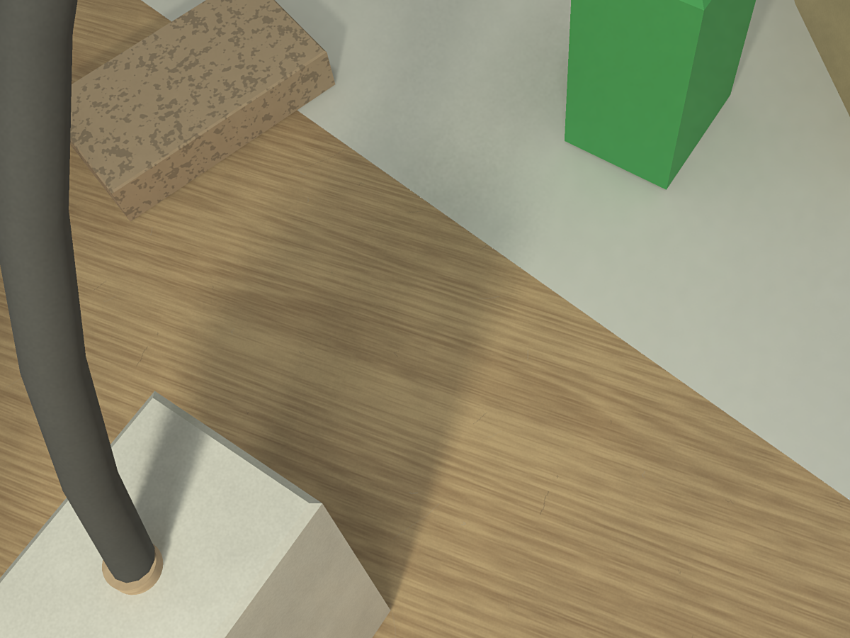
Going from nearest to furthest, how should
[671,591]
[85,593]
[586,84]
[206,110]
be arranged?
[85,593] < [671,591] < [586,84] < [206,110]

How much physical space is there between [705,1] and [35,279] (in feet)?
0.853

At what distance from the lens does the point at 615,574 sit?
0.371 meters

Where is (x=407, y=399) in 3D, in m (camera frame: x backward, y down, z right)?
(-0.409, 0.032, -0.007)

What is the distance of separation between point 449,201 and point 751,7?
145 mm

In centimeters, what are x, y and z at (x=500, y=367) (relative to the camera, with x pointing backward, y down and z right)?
(-41.2, 2.0, 3.0)

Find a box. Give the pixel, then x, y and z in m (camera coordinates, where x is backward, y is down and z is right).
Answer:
(192, 97), at (-0.458, -0.099, -0.104)

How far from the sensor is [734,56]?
1.389 ft

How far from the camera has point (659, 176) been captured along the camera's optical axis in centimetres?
43.4

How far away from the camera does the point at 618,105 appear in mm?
412

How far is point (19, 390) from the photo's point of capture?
42.8 cm

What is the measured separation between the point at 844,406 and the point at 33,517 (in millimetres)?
317

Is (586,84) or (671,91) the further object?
(586,84)

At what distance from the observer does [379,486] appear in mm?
394

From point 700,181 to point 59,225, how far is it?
338mm

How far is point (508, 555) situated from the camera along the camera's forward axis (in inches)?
14.88

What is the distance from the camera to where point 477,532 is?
15.07 inches

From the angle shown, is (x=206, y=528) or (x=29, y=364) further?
(x=206, y=528)
